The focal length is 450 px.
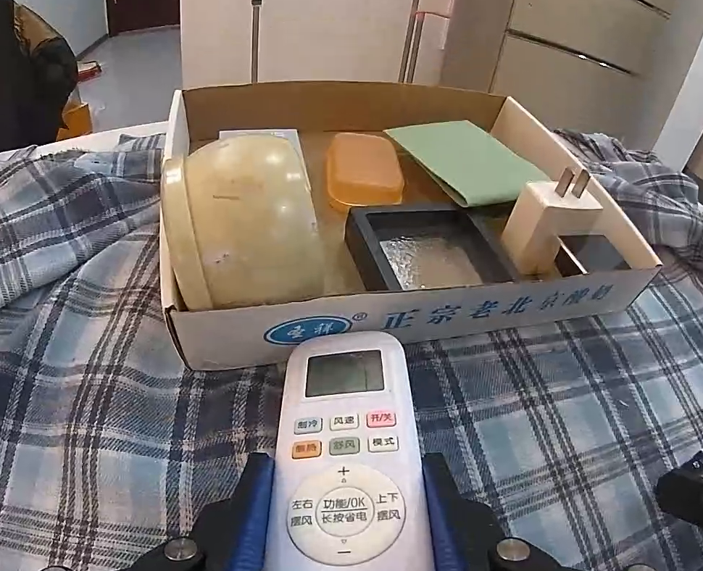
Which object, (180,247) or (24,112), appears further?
(24,112)

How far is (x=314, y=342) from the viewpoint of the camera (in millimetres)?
154

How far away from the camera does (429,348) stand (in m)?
0.185

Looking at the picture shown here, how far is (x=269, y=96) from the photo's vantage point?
0.265 meters

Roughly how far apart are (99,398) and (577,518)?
19.0 centimetres

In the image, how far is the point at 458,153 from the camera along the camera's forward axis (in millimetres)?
260

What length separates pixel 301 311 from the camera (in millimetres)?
146

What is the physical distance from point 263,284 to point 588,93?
1384 mm

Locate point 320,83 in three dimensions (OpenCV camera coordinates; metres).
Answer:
(-0.019, -0.133, 0.270)

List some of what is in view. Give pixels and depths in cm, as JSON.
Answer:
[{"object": "white plug adapter", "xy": [554, 219], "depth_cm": 20.3}, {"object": "white AUX remote control", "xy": [347, 513], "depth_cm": 9.7}, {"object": "orange soap case", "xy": [363, 170], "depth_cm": 23.8}, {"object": "green card", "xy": [463, 158], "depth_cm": 25.5}, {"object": "cardboard box", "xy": [419, 317], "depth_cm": 16.7}, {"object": "black tray", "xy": [430, 248], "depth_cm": 22.0}]

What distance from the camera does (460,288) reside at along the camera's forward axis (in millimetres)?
157

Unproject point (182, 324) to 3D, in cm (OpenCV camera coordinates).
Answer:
(-5.5, 1.2, 13.6)

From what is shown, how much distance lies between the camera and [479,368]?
0.183 m

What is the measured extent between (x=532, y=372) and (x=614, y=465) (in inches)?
2.26

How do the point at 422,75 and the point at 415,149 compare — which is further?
the point at 422,75

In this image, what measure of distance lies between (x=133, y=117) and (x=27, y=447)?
7.321 ft

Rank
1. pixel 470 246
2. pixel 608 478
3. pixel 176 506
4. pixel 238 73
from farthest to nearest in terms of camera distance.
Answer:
pixel 238 73 > pixel 470 246 > pixel 608 478 > pixel 176 506

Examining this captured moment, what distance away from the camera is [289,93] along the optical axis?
0.268m
